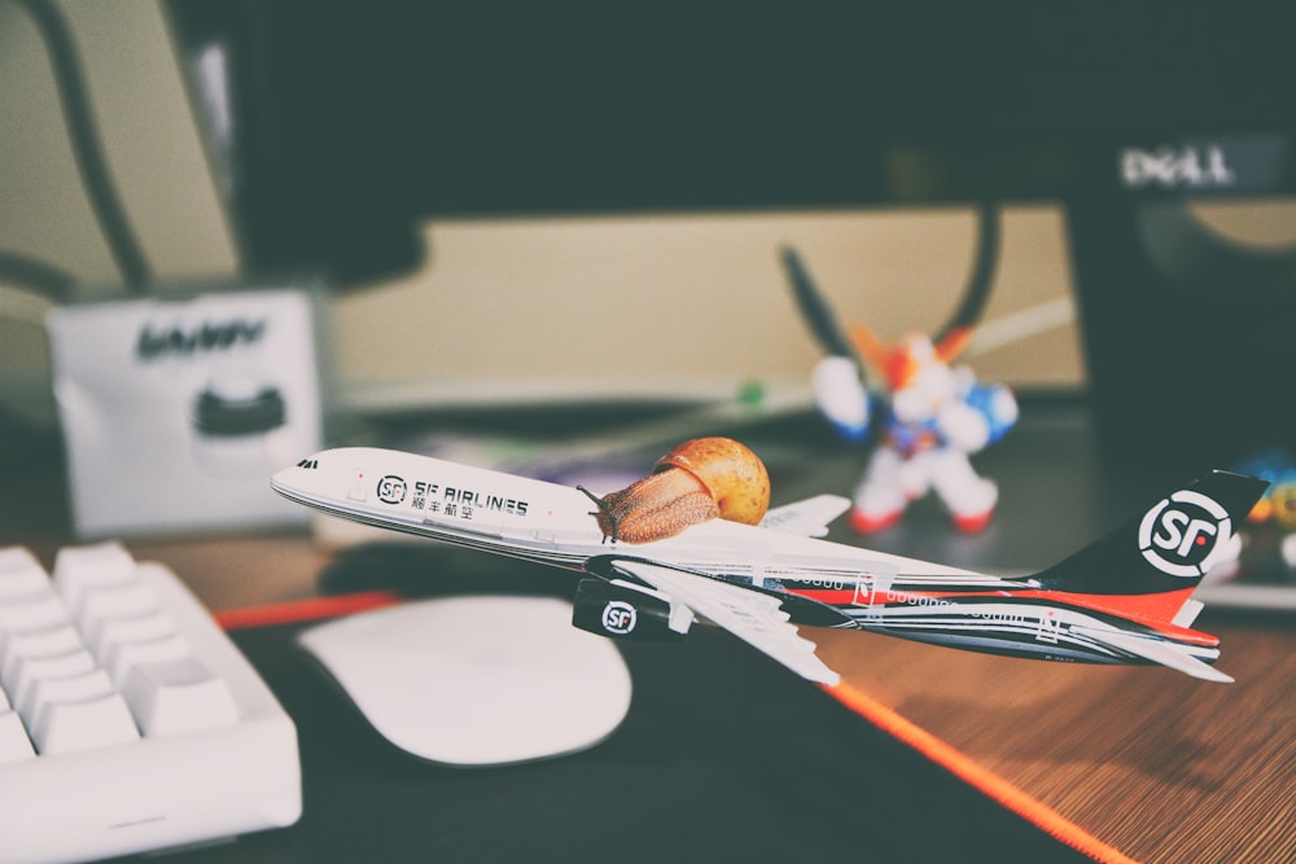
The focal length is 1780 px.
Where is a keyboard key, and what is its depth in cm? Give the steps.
Location: (178, 697)
Opposite edges: (122, 689), (237, 706)
Size in pixels = √((237 - 122)² + (706 - 689)²) = 116 px
True size ≈ 2.0 cm
Depth = focal length × true size / size in pixels = 1780 × 2.0 / 116 = 30.7 cm
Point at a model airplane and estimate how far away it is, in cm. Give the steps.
Location: (809, 573)
Opposite edges: (272, 479), (1198, 604)
Size in pixels = √((1198 - 272)² + (604 - 479)²) = 934 px
True size ≈ 13.5 cm
Depth = focal length × true size / size in pixels = 1780 × 13.5 / 934 = 25.7 cm
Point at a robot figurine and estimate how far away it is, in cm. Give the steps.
Location: (910, 406)
Opposite edges: (791, 250), (962, 530)
Size in pixels = √((962 - 791)² + (530 - 250)²) = 328 px
True size ≈ 7.0 cm
Depth = focal length × true size / size in pixels = 1780 × 7.0 / 328 = 38.0 cm
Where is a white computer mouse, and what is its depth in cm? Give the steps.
Location: (477, 678)
Opposite edges: (301, 644), (630, 693)
Size in pixels = √((630 - 301)² + (693 - 644)²) = 333 px
True size ≈ 6.2 cm
Depth = focal length × true size / size in pixels = 1780 × 6.2 / 333 = 33.1 cm
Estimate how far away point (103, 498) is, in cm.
46.2
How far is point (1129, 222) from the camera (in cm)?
43.6
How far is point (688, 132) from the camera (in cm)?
46.9
